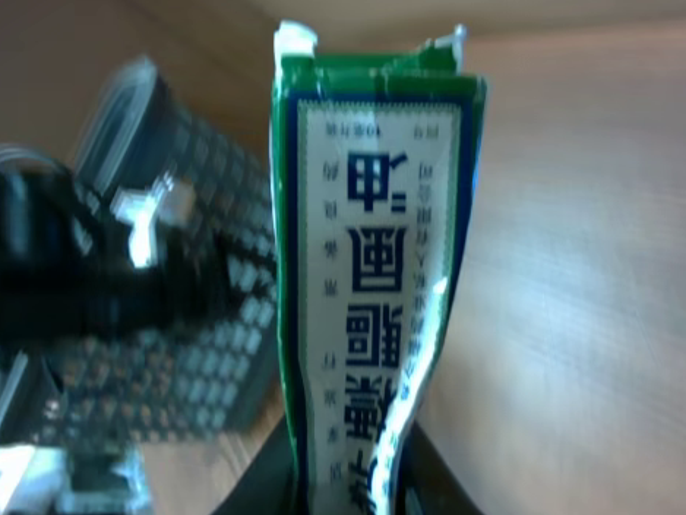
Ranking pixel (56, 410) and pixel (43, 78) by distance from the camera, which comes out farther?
pixel (43, 78)
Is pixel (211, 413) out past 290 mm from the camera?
Yes.
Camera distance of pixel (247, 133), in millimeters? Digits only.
881
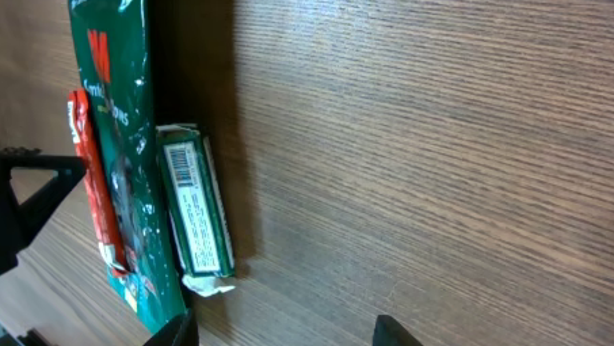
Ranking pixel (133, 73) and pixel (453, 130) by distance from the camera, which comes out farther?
pixel (133, 73)
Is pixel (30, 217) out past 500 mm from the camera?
No.
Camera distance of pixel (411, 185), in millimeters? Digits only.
206
